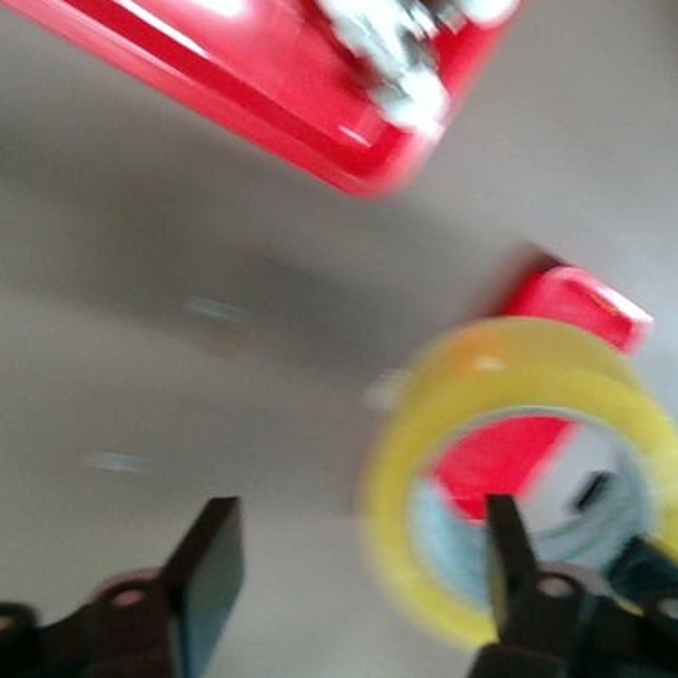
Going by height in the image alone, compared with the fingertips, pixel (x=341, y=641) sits lower.
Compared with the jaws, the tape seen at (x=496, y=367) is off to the right.
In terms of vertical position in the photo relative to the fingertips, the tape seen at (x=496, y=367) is further up.
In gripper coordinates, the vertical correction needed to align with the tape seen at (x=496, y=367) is 2.1cm up.
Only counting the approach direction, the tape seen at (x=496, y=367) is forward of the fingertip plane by 8.6cm.
